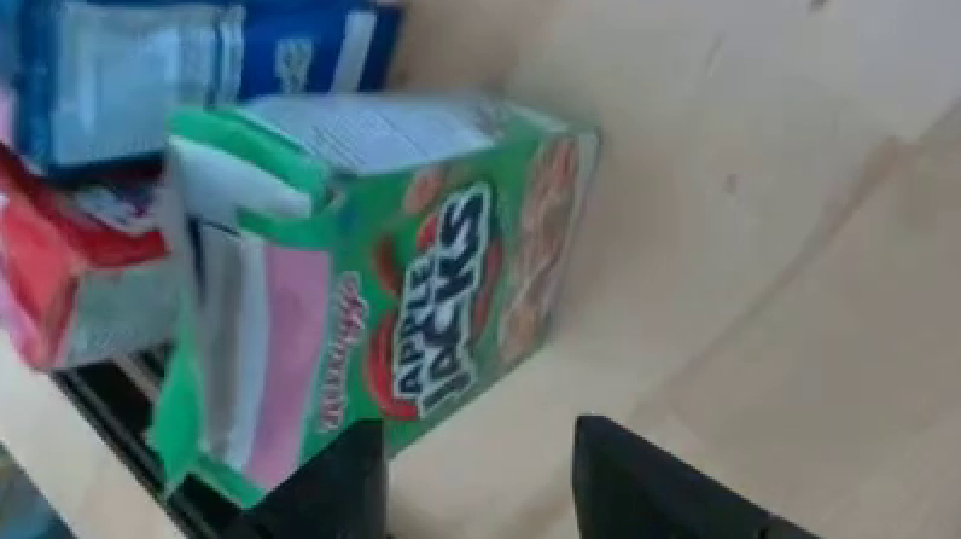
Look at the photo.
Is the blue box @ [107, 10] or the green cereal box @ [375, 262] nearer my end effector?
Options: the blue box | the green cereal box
the green cereal box
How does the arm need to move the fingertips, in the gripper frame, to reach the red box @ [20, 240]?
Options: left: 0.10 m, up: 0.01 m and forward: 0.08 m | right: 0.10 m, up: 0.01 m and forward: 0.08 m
left: 0.10 m, up: 0.01 m and forward: 0.08 m
